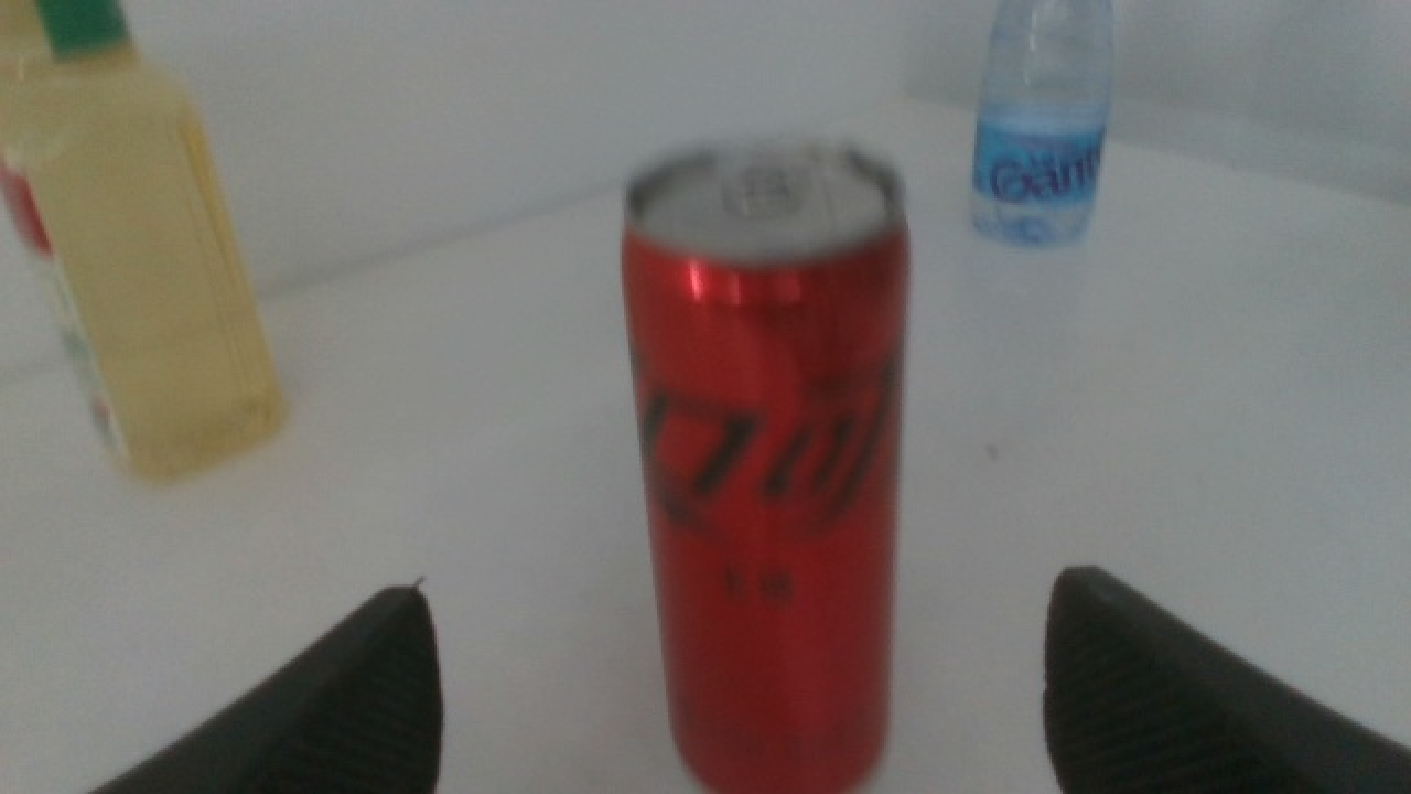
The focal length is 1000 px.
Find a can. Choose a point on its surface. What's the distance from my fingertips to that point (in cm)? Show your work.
Where the fingertips would meet: pixel (738, 657), depth ≈ 11.9 cm
Can: pixel (766, 464), depth ≈ 18.7 cm
Forward = object depth − fingertip depth = 18.7 − 11.9 = 6.8 cm
Right of the fingertips ≈ 0.8 cm
Down from the fingertips ≈ -1.9 cm
Straight-line distance = √(forward² + right² + down²) = √(6.8² + 0.8² + (-1.9)²) = 7.1 cm
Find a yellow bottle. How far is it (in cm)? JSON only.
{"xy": [144, 265], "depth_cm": 33.3}
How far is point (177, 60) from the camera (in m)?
0.461
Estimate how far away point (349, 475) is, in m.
0.390
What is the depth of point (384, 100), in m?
0.532
